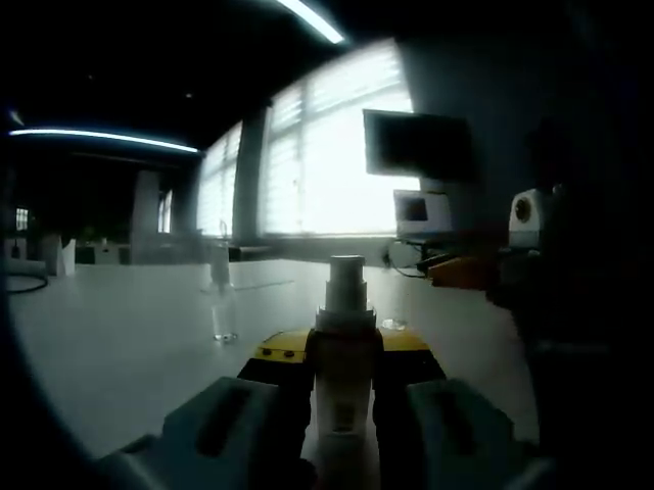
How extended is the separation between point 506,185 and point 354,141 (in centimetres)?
117.0

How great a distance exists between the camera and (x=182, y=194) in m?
3.818

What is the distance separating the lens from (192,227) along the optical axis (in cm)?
366.9

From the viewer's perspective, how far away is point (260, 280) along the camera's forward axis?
0.645 m

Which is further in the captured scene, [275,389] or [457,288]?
[457,288]

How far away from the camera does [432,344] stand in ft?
0.715

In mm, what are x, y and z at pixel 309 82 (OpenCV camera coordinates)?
(-258, -1714, 1954)

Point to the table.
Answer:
(123, 337)

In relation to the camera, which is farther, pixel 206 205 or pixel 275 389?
pixel 206 205

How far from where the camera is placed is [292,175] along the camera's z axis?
2.016 meters

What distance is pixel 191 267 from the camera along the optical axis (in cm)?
80.7

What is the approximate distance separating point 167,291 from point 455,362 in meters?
0.567

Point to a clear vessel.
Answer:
(224, 311)

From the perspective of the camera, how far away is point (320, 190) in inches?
70.93

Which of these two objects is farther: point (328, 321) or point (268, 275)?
point (268, 275)

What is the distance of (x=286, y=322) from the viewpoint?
12.23 inches

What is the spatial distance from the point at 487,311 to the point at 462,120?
1093mm

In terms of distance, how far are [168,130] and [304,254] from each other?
3.045m

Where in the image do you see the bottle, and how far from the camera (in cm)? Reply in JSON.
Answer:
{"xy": [344, 393], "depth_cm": 8.9}

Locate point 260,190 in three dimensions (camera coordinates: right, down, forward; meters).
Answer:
(-0.808, -0.526, 2.305)
